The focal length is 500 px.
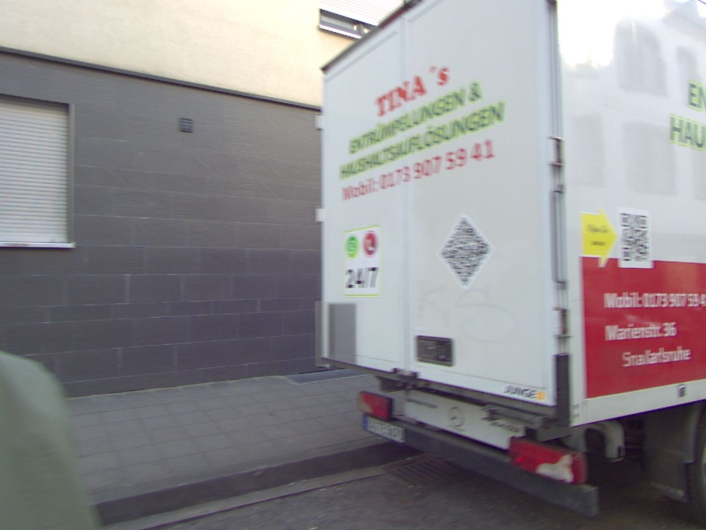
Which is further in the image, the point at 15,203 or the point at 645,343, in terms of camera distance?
the point at 15,203

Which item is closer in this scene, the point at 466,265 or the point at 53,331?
the point at 466,265

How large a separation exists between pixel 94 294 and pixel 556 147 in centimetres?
450

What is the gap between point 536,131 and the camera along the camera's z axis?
7.96 ft

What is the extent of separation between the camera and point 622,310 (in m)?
2.59

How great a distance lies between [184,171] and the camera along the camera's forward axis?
5546 mm

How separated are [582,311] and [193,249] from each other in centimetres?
433

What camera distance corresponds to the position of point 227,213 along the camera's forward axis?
5.83 m

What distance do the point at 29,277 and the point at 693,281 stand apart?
532cm

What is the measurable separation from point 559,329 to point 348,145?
201 centimetres

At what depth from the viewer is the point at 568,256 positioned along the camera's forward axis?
2409mm

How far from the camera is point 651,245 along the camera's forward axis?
2806mm

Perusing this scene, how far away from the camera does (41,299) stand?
4722 mm

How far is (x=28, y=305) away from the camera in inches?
185

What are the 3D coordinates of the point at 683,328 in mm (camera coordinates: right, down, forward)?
(1811, 334, 2936)

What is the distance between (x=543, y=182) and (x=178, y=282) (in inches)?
168

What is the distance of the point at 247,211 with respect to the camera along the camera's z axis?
5984 mm

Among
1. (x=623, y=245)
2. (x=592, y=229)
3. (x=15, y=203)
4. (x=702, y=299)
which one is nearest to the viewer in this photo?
(x=592, y=229)

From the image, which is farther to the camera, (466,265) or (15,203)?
(15,203)

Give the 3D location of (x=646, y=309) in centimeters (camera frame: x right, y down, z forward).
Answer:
(151, 22, 273)

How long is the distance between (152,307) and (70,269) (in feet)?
3.00

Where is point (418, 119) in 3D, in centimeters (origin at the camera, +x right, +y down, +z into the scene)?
(39, -85, 310)

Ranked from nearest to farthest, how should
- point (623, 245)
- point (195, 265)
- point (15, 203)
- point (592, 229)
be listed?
1. point (592, 229)
2. point (623, 245)
3. point (15, 203)
4. point (195, 265)
